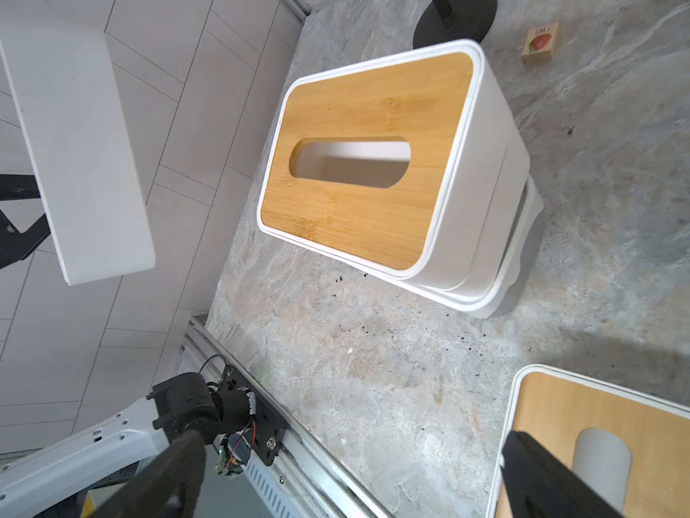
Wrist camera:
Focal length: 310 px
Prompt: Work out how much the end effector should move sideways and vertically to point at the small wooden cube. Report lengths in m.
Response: Right 0.207 metres, then up 0.148 metres

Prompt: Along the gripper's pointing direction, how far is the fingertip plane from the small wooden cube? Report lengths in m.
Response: 0.351 metres

